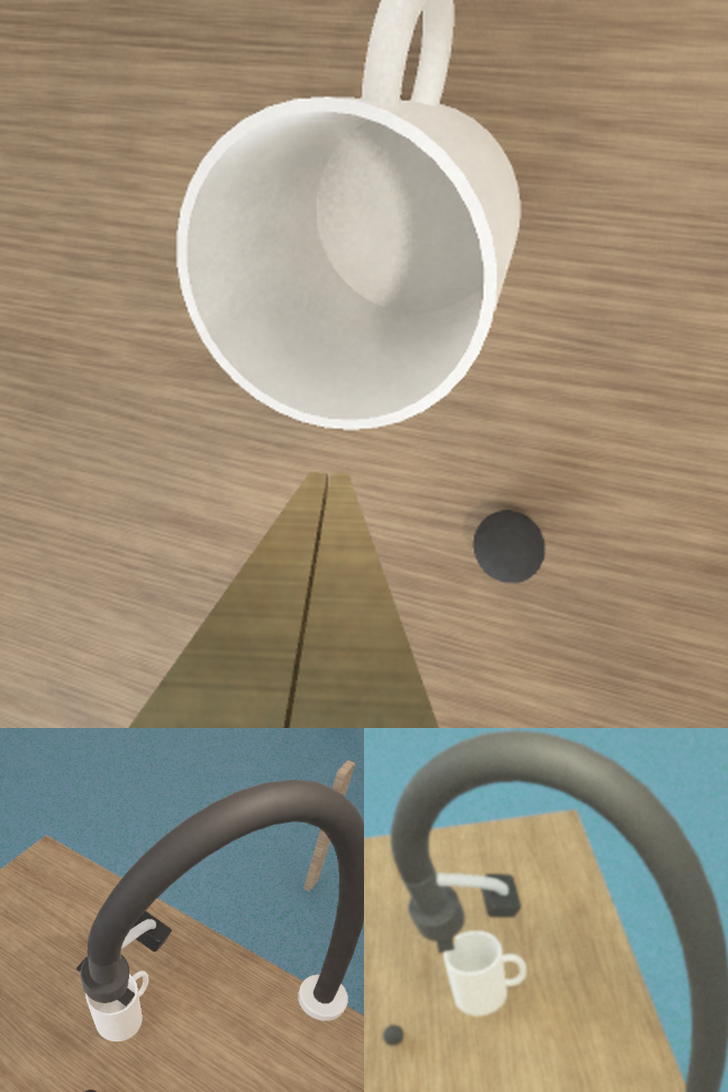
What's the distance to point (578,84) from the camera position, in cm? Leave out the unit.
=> 22.2
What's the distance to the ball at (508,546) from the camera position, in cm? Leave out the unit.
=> 26.9
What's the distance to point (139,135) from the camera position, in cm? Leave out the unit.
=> 27.7
